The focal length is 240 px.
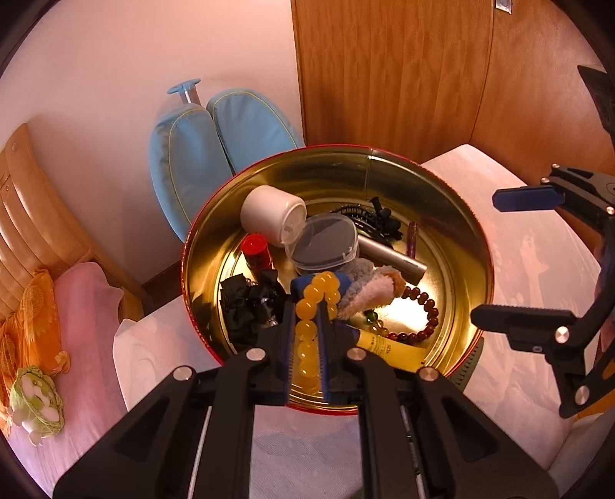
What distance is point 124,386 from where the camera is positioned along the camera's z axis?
175 mm

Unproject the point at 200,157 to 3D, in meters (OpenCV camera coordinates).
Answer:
(-0.254, -0.227, 0.497)

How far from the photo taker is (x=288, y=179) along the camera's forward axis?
0.28m

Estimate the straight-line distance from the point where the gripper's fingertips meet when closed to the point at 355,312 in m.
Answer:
0.06

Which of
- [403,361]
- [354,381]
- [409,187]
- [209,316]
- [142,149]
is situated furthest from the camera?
[142,149]

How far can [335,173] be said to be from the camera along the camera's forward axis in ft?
0.94

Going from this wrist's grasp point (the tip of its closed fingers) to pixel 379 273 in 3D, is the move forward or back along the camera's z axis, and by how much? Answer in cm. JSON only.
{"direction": "forward", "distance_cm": 3.7}

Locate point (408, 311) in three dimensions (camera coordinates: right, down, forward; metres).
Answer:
(0.104, 0.060, 0.217)

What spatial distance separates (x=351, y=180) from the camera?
29.3 centimetres

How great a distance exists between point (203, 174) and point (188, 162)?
2.09 inches

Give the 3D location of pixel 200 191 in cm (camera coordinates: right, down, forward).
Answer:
(-25.9, -14.9, 52.9)

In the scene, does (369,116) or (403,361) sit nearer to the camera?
(403,361)

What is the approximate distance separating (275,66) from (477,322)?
3.344ft

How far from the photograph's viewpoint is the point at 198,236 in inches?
7.85

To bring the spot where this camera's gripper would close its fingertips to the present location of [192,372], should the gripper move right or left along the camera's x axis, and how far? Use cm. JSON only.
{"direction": "left", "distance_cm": 3.8}

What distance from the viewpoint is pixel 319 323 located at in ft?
0.34

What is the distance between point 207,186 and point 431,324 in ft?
1.82

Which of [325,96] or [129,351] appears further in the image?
[325,96]

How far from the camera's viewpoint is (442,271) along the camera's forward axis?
0.24 metres

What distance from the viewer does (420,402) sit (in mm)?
57

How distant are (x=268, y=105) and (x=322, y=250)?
0.51 metres

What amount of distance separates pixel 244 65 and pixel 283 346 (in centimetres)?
95.1

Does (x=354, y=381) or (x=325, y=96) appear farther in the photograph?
(x=325, y=96)

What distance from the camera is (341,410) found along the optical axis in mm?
104

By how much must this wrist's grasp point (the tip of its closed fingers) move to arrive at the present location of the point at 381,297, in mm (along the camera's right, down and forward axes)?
(57, -1, 37)

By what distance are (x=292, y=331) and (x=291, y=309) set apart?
1.5cm

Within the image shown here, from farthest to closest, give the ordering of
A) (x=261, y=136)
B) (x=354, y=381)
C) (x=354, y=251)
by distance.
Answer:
1. (x=261, y=136)
2. (x=354, y=251)
3. (x=354, y=381)
